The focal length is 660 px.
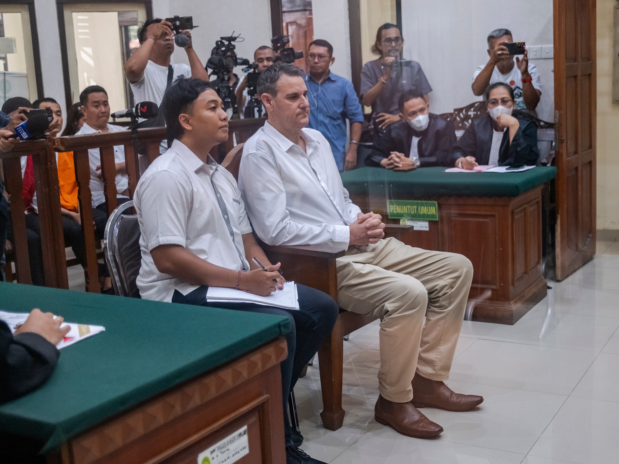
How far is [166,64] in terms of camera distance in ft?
10.6

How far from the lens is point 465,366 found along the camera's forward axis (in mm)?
2615

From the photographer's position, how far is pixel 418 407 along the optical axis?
89.3 inches

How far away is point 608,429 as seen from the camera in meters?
2.02

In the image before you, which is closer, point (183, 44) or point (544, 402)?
point (544, 402)

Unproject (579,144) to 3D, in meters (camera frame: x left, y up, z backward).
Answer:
(-1.58, 0.51, -3.92)

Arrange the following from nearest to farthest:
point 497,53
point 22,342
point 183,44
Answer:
point 22,342 → point 183,44 → point 497,53

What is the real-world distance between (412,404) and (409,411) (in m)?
0.13

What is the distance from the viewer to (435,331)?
221cm

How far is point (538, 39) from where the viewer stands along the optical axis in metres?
3.79

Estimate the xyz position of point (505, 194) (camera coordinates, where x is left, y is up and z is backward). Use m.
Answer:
(-0.89, 0.17, -3.03)

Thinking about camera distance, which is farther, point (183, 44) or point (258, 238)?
point (183, 44)

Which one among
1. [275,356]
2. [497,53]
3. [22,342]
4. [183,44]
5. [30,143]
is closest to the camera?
[22,342]

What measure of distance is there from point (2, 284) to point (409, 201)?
2.25 metres

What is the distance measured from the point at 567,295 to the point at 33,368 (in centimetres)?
304

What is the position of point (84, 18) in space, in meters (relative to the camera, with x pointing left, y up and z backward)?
(1.65, 1.57, -4.84)

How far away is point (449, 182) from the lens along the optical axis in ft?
10.4

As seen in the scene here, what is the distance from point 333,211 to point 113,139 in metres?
0.83

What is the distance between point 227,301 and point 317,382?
3.10 ft

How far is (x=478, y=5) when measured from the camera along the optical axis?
3.83 metres

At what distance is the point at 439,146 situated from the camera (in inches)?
149

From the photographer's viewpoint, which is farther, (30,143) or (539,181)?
(539,181)

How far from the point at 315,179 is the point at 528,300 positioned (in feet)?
4.98
